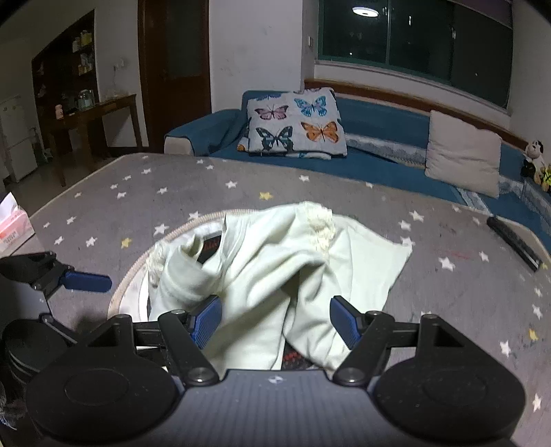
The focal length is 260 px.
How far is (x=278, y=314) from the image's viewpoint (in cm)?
23.2

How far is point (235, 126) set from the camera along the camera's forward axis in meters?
1.712

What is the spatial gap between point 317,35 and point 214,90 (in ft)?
3.762

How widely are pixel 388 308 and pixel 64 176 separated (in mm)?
3575

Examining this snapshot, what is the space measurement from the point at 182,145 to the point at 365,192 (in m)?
1.190

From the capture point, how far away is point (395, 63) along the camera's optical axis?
72.45 inches

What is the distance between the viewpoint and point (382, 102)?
1.647 m

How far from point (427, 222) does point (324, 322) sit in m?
0.306

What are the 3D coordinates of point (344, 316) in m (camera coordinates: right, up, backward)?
(0.031, -0.036, -0.110)

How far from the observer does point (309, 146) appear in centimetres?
145.8

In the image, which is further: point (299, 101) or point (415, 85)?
point (415, 85)

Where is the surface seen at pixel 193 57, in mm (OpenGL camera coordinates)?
(-754, 1661, -1834)

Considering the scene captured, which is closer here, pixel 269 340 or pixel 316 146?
pixel 269 340

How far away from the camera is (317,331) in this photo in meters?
0.223

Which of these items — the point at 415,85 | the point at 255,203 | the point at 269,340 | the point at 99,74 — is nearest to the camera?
the point at 269,340

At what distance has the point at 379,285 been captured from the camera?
283mm

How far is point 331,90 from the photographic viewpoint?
150.1 cm

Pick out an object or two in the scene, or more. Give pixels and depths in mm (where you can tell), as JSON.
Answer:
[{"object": "remote", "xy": [514, 242]}, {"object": "blue sofa", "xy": [378, 165], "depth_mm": 1474}]
